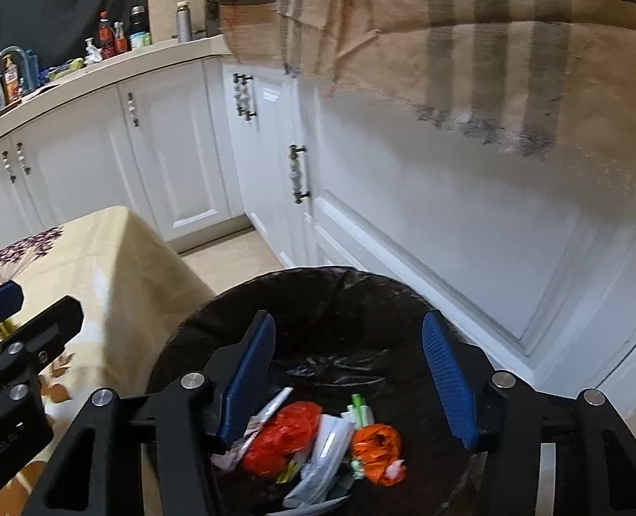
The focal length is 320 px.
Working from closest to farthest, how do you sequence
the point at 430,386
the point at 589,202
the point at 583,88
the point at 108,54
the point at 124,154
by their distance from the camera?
the point at 583,88 → the point at 589,202 → the point at 430,386 → the point at 124,154 → the point at 108,54

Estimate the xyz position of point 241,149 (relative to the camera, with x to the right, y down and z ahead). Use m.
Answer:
(-0.247, -0.338, 0.968)

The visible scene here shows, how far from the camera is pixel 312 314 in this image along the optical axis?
0.343 m

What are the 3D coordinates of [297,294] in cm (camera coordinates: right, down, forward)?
(-2.2, 3.8, 33.4)

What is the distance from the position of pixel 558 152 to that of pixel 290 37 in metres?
0.334

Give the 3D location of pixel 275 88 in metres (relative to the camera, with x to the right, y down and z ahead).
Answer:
(-0.090, -0.329, 0.570)

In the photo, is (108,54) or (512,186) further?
(108,54)

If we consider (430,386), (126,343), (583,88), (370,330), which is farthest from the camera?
(370,330)

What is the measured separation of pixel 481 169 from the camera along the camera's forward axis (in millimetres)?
248

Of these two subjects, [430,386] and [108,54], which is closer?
[430,386]

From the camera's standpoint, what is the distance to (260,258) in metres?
1.164

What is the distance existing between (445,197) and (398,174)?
0.240 feet

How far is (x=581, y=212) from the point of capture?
0.175 metres

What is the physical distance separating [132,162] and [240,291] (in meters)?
0.893

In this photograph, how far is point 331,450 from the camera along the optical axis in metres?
0.247

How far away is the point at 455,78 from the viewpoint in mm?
178

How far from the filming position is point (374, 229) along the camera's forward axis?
1.488 ft

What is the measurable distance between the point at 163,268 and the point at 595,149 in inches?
16.42

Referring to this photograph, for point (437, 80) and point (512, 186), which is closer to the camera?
point (437, 80)

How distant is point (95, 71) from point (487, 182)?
1.050 m

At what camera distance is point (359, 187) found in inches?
17.42

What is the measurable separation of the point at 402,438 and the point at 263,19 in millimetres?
552

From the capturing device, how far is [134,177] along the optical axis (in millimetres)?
961
